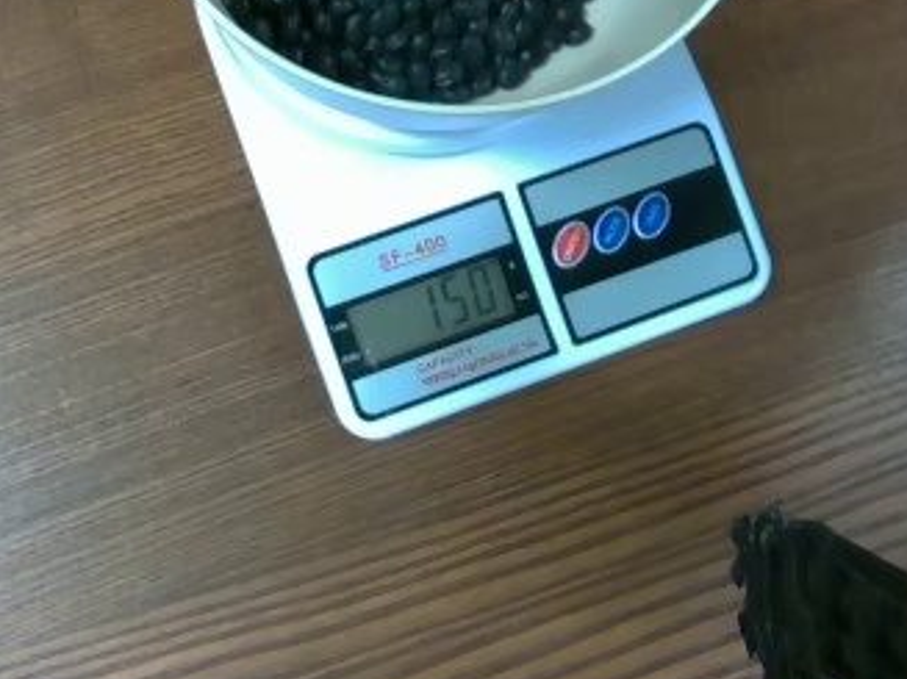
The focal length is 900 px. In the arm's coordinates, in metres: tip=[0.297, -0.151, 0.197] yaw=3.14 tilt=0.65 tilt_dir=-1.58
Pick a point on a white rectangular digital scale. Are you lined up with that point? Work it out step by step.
White rectangular digital scale: at (500, 256)
Spot straight below the gripper: (338, 465)
Gap right in the image ≈ 0.051 m
Gap up in the image ≈ 0.067 m
Image right, in the arm's axes = (cos(yaw), sin(yaw)) = (cos(3.14), sin(3.14)) = (-1.000, 0.002)
Image up, in the arm's axes = (-sin(yaw), cos(yaw)) = (-0.002, -1.000)
Move = gap right × image right + gap up × image up = 0.051 × (-1.000, 0.002) + 0.067 × (-0.002, -1.000) = (-0.051, -0.067) m
Goal = tip + move = (0.297, -0.151) + (-0.051, -0.067) = (0.246, -0.218) m
Length of the move = √((-0.051)² + (-0.067)²) = 0.084 m
Lined up (within 0.02 m)? 0.084 ≥ 0.02, so no
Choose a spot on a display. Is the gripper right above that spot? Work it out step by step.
Display: at (414, 320)
Spot straight below the gripper: (338, 465)
Gap right in the image ≈ 0.024 m
Gap up in the image ≈ 0.046 m
Image right, in the arm's axes = (cos(yaw), sin(yaw)) = (cos(3.14), sin(3.14)) = (-1.000, 0.002)
Image up, in the arm's axes = (-sin(yaw), cos(yaw)) = (-0.002, -1.000)
Move = gap right × image right + gap up × image up = 0.024 × (-1.000, 0.002) + 0.046 × (-0.002, -1.000) = (-0.024, -0.046) m
Goal = tip + move = (0.297, -0.151) + (-0.024, -0.046) = (0.273, -0.197) m
Length of the move = √((-0.024)² + (-0.046)²) = 0.052 m
Lined up (within 0.02 m)? 0.052 ≥ 0.02, so no
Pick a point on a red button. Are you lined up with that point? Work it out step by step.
Red button: at (575, 236)
Spot straight below the gripper: (338, 465)
Gap right in the image ≈ 0.076 m
Gap up in the image ≈ 0.074 m
Image right, in the arm's axes = (cos(yaw), sin(yaw)) = (cos(3.14), sin(3.14)) = (-1.000, 0.002)
Image up, in the arm's axes = (-sin(yaw), cos(yaw)) = (-0.002, -1.000)
Move = gap right × image right + gap up × image up = 0.076 × (-1.000, 0.002) + 0.074 × (-0.002, -1.000) = (-0.076, -0.074) m
Goal = tip + move = (0.297, -0.151) + (-0.076, -0.074) = (0.221, -0.225) m
Length of the move = √((-0.076)² + (-0.074)²) = 0.106 m
Lined up (within 0.02 m)? 0.106 ≥ 0.02, so no
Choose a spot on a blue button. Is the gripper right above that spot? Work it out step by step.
Blue button: at (655, 209)
Spot straight below the gripper: (338, 465)
Gap right in the image ≈ 0.103 m
Gap up in the image ≈ 0.083 m
Image right, in the arm's axes = (cos(yaw), sin(yaw)) = (cos(3.14), sin(3.14)) = (-1.000, 0.002)
Image up, in the arm's axes = (-sin(yaw), cos(yaw)) = (-0.002, -1.000)
Move = gap right × image right + gap up × image up = 0.103 × (-1.000, 0.002) + 0.083 × (-0.002, -1.000) = (-0.103, -0.083) m
Goal = tip + move = (0.297, -0.151) + (-0.103, -0.083) = (0.194, -0.234) m
Length of the move = √((-0.103)² + (-0.083)²) = 0.132 m
Lined up (within 0.02 m)? 0.132 ≥ 0.02, so no
